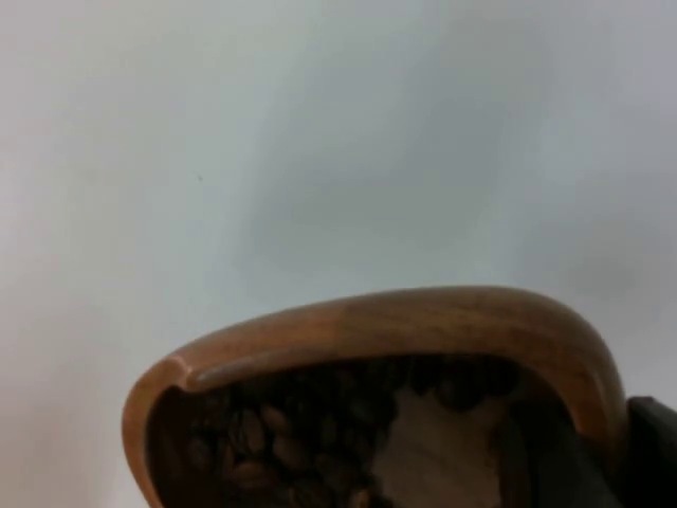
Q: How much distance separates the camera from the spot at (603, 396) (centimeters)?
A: 10.6 cm from the camera.
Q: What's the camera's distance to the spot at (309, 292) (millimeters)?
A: It's roughly 266 mm from the lens.
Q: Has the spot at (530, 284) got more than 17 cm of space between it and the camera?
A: Yes
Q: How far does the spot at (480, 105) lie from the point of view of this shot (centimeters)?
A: Close to 26.2 cm.
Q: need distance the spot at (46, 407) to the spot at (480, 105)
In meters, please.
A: My estimate is 0.219 m.
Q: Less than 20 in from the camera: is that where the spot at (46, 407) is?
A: Yes
